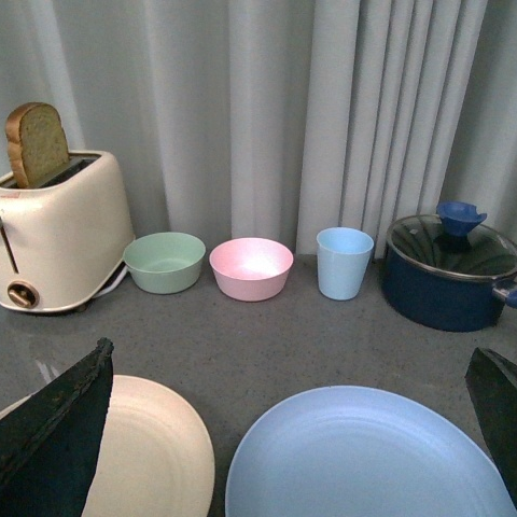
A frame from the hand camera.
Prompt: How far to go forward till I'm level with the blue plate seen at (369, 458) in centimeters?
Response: Roughly 16.6 centimetres

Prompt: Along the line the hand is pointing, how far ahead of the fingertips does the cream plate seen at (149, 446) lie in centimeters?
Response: Roughly 17.2 centimetres

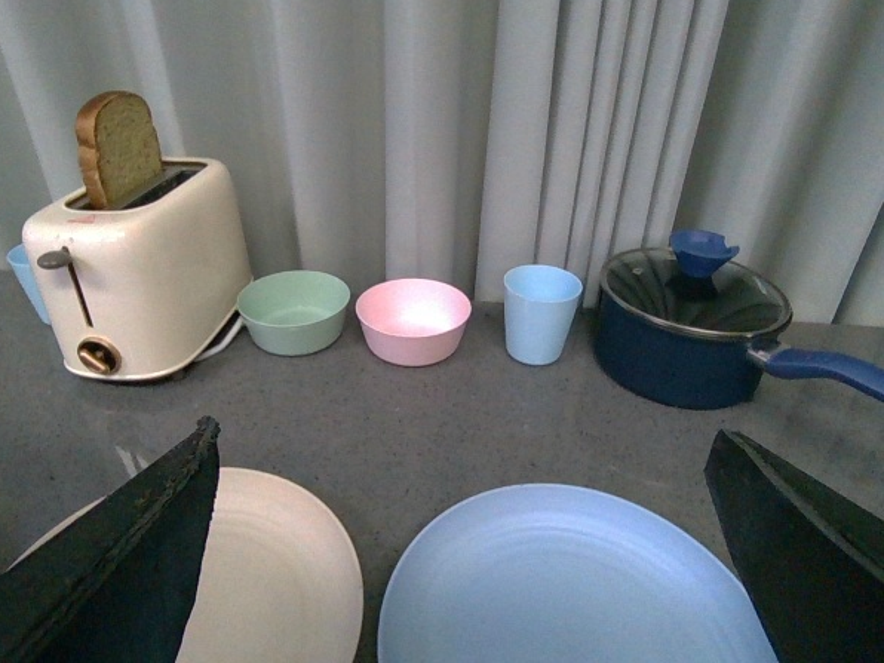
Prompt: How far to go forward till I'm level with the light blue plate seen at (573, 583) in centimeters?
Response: Roughly 16.5 centimetres

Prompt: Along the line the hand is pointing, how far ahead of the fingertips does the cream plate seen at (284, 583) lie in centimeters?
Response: Roughly 15.9 centimetres

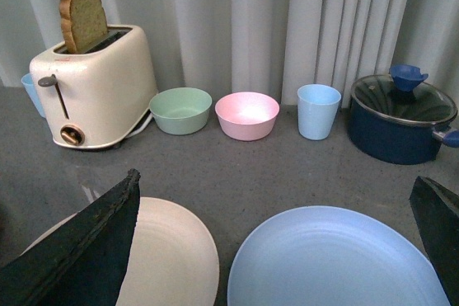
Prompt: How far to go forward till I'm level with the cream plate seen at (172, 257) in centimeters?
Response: Roughly 16.4 centimetres

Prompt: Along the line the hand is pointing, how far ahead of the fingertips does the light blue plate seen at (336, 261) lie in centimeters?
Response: Roughly 16.6 centimetres

